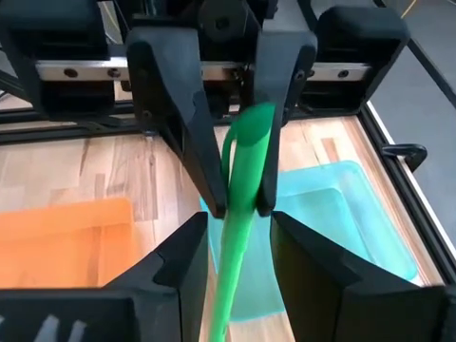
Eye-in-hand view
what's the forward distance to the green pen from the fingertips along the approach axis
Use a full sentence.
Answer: Measured along the approach axis, the fingertips are short of the green pen by 1.4 cm.
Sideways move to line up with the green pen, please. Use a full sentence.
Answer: Measured left/right from the fingertips, the green pen sits 0.2 cm right.
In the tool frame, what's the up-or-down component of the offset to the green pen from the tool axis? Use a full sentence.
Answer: Seen from the wrist camera, the green pen sits off the gripper axis vertically, at 3.0 cm up.
